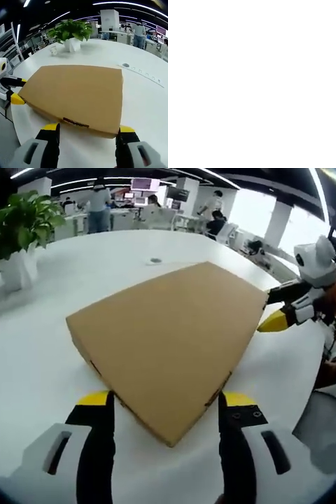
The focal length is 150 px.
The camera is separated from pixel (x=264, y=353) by 26.7 centimetres.
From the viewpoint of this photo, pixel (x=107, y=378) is 10.3 centimetres away.
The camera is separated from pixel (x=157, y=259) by 46.3 centimetres.
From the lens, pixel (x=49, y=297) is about 26.9 centimetres away.
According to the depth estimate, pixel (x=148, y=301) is 16.2 centimetres from the camera.
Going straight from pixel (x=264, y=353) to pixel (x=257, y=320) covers 13.9 centimetres.
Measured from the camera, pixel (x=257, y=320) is 17.4 centimetres away.
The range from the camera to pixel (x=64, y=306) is 26.0 centimetres.
